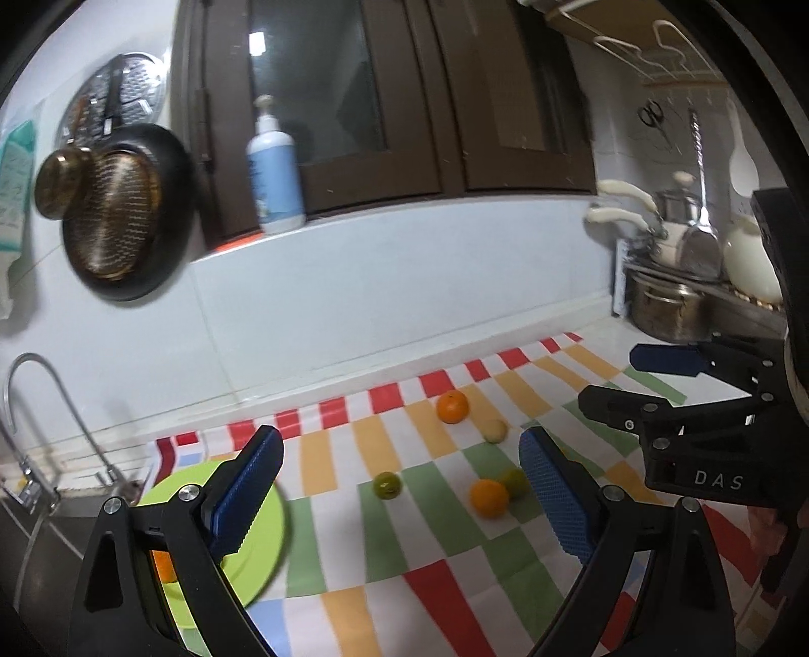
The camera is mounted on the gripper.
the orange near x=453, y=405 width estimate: 4.1 centimeters
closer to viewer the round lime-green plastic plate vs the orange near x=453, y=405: the round lime-green plastic plate
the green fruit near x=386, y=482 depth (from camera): 27.2 centimeters
